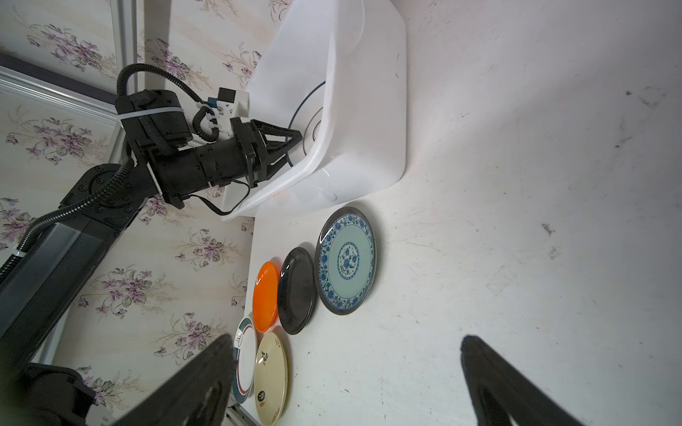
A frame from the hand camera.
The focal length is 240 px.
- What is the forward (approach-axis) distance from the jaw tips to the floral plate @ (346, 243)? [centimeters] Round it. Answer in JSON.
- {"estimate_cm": 26}
